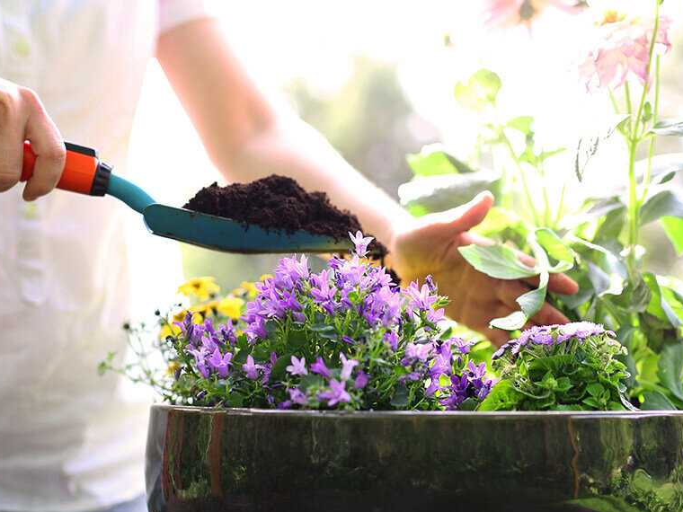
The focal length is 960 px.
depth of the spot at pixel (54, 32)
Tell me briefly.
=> The distance from the camera to the spot at pixel (54, 32) is 859 millimeters.
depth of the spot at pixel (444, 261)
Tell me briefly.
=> The distance from the camera to the spot at pixel (444, 261) is 711 millimeters.
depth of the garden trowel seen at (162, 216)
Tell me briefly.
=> The distance from the camera to the garden trowel seen at (162, 216) is 634 millimeters.
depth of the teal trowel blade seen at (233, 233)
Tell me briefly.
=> The distance from the camera to the teal trowel blade seen at (233, 233) is 642 millimeters.
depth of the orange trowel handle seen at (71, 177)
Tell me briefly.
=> The distance from the camera to the orange trowel handle seen at (71, 177) is 631 millimeters.
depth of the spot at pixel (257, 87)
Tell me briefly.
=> The distance from the camera to the spot at pixel (257, 87) is 894 millimeters.
